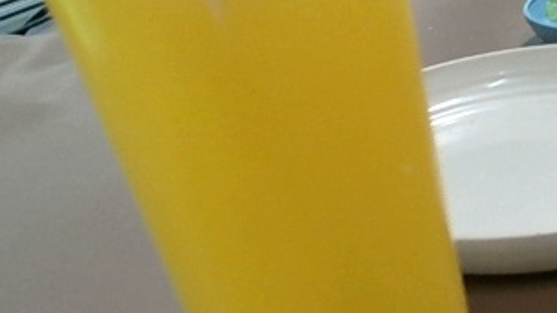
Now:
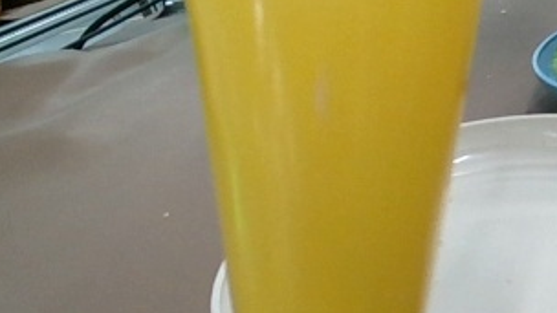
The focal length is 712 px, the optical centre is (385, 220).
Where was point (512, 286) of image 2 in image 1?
[555, 173]
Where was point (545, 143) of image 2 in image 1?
[554, 70]
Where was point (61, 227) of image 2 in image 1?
[60, 174]
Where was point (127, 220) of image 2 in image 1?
hidden
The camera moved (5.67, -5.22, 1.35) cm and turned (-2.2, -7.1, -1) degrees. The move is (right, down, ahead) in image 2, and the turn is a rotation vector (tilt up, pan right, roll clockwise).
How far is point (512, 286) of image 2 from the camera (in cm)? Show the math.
In image 1: (555, 173)
Lens distortion: small
Corrected for the turn = (555, 173) rotated by (2.2, 7.1, 1) degrees = (653, 147)
Shift in x = 653 - 512 = 141 px
Pixels from centre = 653 - 385 = 268 px
Depth = (focal length * move right - pixels from centre * move ahead) / shift = (712 * 5.67 - 268 * 1.35) / 141 = (4037.04 - 361.8) / 141 = 3675.24 / 141 = 26.1 cm
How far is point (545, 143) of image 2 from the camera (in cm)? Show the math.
In image 1: (554, 70)
Lens distortion: small
Corrected for the turn = (554, 70) rotated by (2.2, 7.1, 1) degrees = (656, 39)
Shift in x = 656 - 545 = 111 px
Pixels from centre = 656 - 385 = 271 px
Depth = (focal length * move right - pixels from centre * move ahead) / shift = (712 * 5.67 - 271 * 1.35) / 111 = (4037.04 - 365.85) / 111 = 3671.19 / 111 = 33.1 cm
